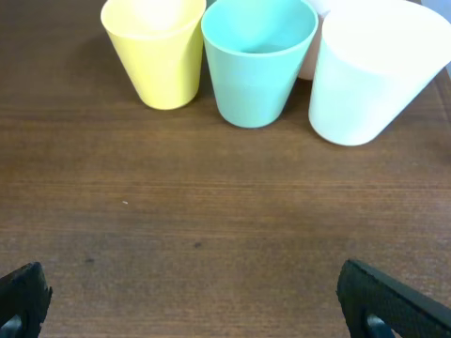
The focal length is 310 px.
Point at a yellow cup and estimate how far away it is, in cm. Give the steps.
Location: (152, 26)
Edge pixels: (118, 54), (201, 54)
Size in the image = 201 - 118 = 83 px
Real size ~ 6.4 cm
Distance from the camera = focal length * real size / size in the image = 310 * 6.4 / 83 = 23.9 cm
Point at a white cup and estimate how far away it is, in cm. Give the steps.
Location: (388, 41)
Edge pixels: (325, 21), (409, 103)
Size in the image = sqrt((409 - 325)**2 + (103 - 21)**2) = 117 px
Real size ~ 7.5 cm
Distance from the camera = focal length * real size / size in the image = 310 * 7.5 / 117 = 19.9 cm
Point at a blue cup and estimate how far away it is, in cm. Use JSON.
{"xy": [258, 31], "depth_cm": 24.5}
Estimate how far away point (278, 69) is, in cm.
19.6
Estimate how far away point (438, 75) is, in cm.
27.8
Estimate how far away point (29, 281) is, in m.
0.085
